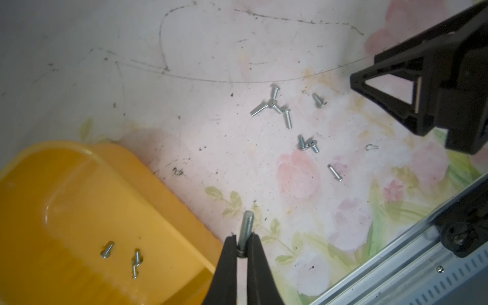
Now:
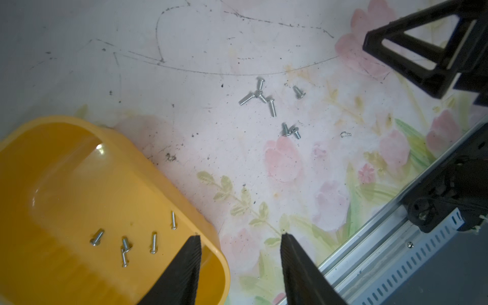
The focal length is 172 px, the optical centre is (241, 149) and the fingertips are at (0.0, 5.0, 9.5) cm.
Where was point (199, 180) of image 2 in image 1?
[207, 195]
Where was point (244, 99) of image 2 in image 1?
[256, 109]
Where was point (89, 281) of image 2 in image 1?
[102, 290]
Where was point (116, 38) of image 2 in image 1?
[117, 45]
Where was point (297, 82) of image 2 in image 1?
[317, 89]
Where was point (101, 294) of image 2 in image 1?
[113, 301]
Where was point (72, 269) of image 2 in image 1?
[85, 278]
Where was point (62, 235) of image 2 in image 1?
[74, 247]
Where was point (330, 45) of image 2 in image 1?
[359, 43]
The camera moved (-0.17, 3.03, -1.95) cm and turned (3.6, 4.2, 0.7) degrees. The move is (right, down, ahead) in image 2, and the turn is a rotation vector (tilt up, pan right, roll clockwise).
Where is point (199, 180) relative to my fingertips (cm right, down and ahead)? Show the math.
Match in image 1: (207, 195)
Lens distortion: small
With the camera's turn undone = (207, 195) rotated by (-3.6, -4.2, -0.7) degrees = (194, 208)
Parallax in y = 208 - 180 = 28 px
Pixels from centre = 208 - 149 = 59 px
Depth = (focal length × move down - pixels from centre × move ahead) / parallax = (172 × 3.03 - 59 × (-1.95)) / 28 = (521.16 - (-115.05)) / 28 = 636.21 / 28 = 22.7 cm
Right of the camera ≈ -5.5 cm
Down from the camera ≈ 3.8 cm
Offset = (right, down, depth) - fingertips = (-5.5, 3.8, 22.7) - (0.0, 5.0, 9.5) = (-5.5, -1.2, 13.2) cm
Between the fingers? no
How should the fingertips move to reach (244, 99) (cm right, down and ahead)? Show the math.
Match in image 1: (256, 109)
Lens distortion: small
With the camera's turn undone = (256, 109) rotated by (-3.6, -4.2, -0.7) degrees = (243, 120)
Parallax in y = 120 - 99 = 21 px
Pixels from centre = 120 - 149 = -29 px
Depth = (focal length × move down - pixels from centre × move ahead) / parallax = (172 × 3.03 - (-29) × (-1.95)) / 21 = (521.16 - 56.55) / 21 = 464.61 / 21 = 22.1 cm
Right of the camera ≈ 0.4 cm
Down from the camera ≈ -6.0 cm
Offset = (right, down, depth) - fingertips = (0.4, -6.0, 22.1) - (0.0, 5.0, 9.5) = (0.4, -11.0, 12.6) cm
Between the fingers? no
